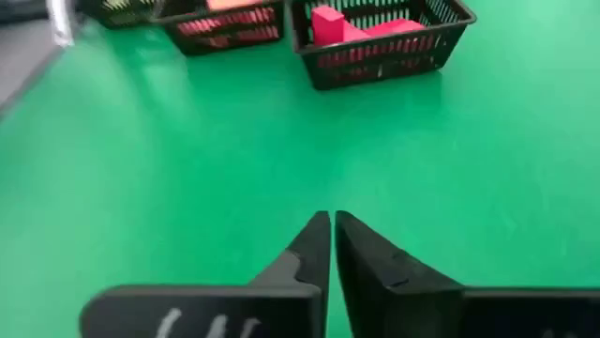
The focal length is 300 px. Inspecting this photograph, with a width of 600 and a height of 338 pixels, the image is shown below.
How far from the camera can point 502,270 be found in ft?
0.550

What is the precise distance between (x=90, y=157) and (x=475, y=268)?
0.317 metres

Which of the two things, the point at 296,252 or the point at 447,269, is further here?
the point at 447,269

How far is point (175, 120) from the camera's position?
291mm

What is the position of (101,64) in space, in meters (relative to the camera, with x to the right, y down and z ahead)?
(-0.250, -0.134, 0.378)

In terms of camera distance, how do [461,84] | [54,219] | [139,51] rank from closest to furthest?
[54,219] → [461,84] → [139,51]

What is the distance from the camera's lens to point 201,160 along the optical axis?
254 mm

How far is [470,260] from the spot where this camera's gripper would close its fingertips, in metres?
0.113

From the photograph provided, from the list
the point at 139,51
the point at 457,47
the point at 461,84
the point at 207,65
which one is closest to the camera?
the point at 461,84

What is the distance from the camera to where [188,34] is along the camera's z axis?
13.30 inches

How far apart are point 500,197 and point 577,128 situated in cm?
9.1

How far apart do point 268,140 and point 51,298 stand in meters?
0.185

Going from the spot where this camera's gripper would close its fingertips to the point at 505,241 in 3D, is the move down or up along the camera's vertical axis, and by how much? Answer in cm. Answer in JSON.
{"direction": "down", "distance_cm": 2.3}

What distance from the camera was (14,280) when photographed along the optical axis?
20.8 centimetres

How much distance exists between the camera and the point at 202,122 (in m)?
0.284

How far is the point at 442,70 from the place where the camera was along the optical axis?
0.927 ft

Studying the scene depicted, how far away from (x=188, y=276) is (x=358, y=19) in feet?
0.983

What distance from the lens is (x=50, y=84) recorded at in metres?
0.362

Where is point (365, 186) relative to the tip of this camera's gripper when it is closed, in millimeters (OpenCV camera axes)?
(35, -8, 105)

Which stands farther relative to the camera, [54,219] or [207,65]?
[207,65]

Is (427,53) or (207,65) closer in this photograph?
(427,53)

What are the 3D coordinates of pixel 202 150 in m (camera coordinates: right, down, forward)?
(-0.084, -0.017, 0.261)

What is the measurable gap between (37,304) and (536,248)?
31.0 cm

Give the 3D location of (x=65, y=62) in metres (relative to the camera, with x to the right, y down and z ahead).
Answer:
(-0.308, -0.141, 0.392)

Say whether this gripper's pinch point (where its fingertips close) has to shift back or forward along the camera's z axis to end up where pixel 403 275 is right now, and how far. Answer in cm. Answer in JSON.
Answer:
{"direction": "back", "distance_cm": 4.8}

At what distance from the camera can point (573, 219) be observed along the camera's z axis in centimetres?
17.9

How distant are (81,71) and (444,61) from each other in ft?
1.364
